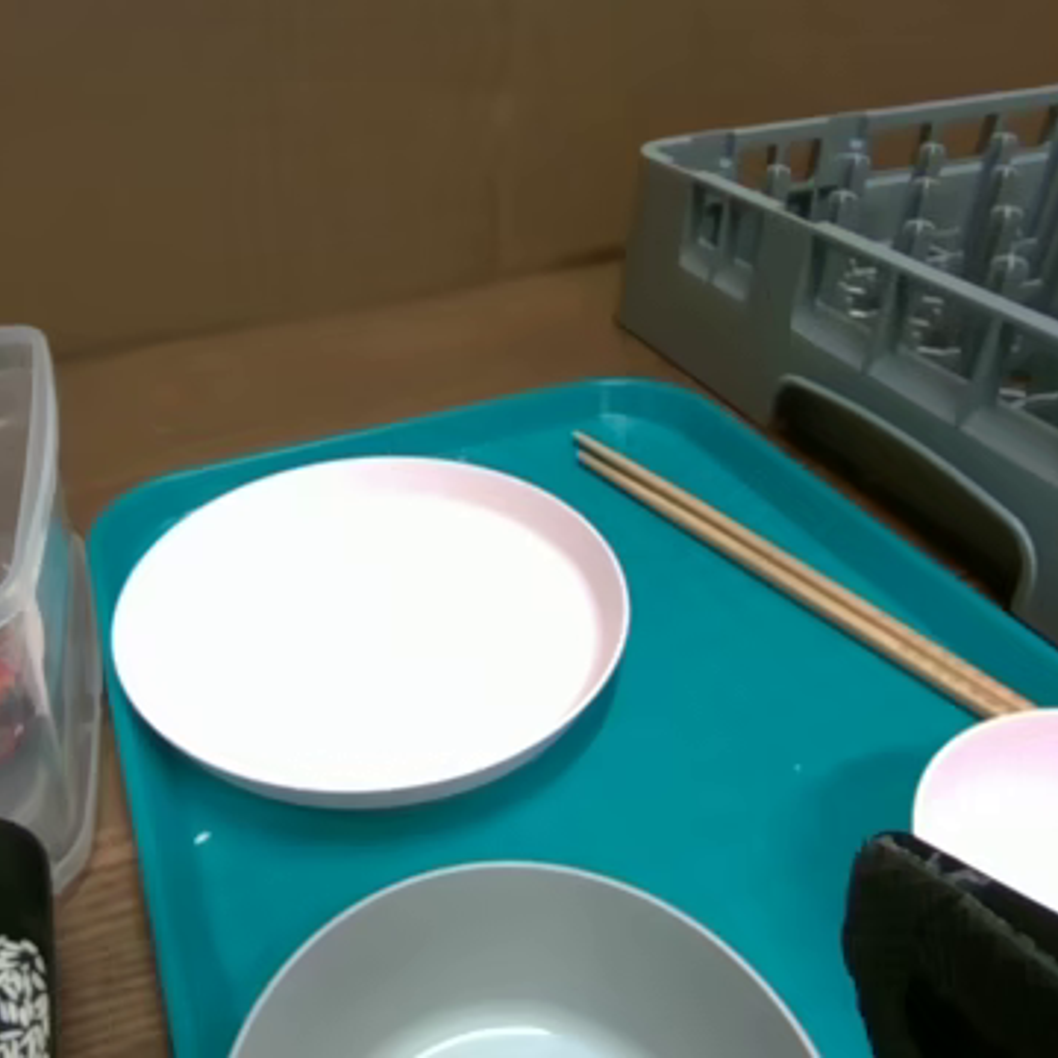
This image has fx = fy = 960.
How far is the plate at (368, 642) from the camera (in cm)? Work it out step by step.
True span ≈ 18.2 cm
Opposite edges: (113, 633), (624, 633)
Span in the image = 624 − 113 = 511 px
Depth = focal length × true span / span in the image = 960 × 18.2 / 511 = 34.2 cm
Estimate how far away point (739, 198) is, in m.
0.471
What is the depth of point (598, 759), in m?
0.311
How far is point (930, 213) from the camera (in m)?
0.609
